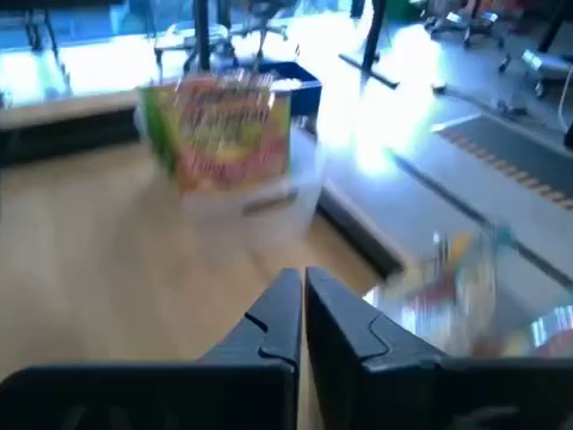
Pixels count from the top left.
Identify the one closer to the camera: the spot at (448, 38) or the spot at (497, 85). the spot at (497, 85)
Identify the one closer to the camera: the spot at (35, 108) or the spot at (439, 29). the spot at (35, 108)
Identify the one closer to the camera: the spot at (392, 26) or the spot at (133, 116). the spot at (133, 116)
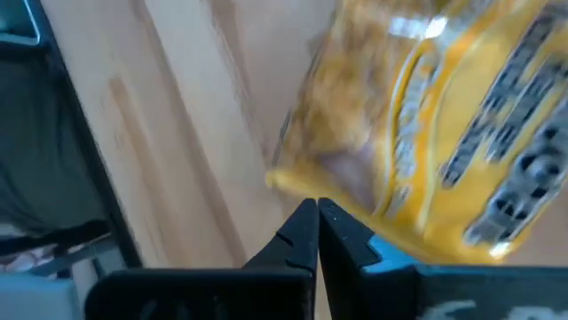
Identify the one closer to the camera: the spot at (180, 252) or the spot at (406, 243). the spot at (406, 243)
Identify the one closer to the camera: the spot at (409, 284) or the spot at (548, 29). the spot at (409, 284)
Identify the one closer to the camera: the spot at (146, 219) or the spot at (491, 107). the spot at (491, 107)
